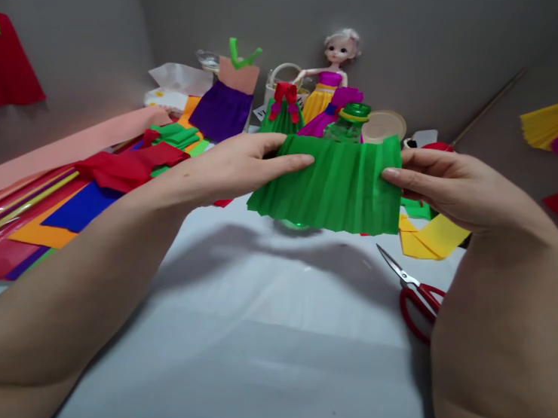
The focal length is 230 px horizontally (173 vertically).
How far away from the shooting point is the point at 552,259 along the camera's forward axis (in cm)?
17.6

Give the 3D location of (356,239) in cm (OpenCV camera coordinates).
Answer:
(12.4, 6.3, 38.2)

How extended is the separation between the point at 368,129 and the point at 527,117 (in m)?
0.292

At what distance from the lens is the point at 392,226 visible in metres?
0.253

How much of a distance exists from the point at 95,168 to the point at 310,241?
0.347 m

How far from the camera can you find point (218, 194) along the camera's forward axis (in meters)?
0.167

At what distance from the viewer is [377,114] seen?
1.790 ft

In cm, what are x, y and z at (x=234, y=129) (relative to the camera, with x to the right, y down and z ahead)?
(-9.6, -22.9, 49.0)

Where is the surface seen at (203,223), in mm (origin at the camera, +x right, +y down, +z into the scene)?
(-113, 28, 358)

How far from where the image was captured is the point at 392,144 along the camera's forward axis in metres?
0.206

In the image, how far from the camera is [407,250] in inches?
15.05

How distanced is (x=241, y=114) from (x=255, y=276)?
419 mm

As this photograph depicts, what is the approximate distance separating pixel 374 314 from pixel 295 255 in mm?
129

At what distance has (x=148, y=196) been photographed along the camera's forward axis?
15.7 centimetres

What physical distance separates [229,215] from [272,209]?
129mm

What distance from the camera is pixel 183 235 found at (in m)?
0.335

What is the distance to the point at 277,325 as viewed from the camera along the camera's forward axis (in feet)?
0.880

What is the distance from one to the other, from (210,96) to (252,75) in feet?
0.358
